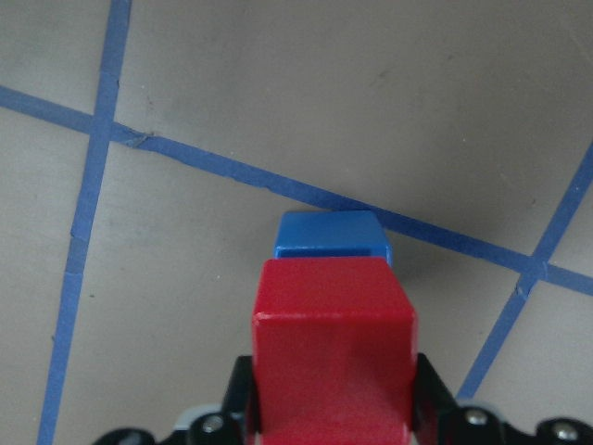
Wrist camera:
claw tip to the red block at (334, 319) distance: 0.041 meters.
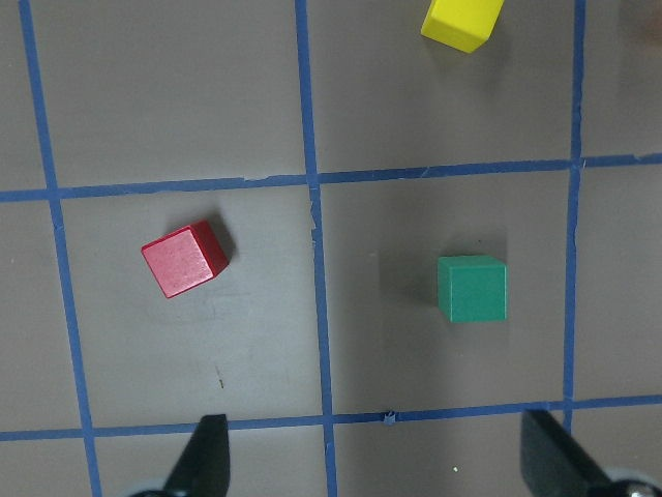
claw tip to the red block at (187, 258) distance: 0.282 meters.
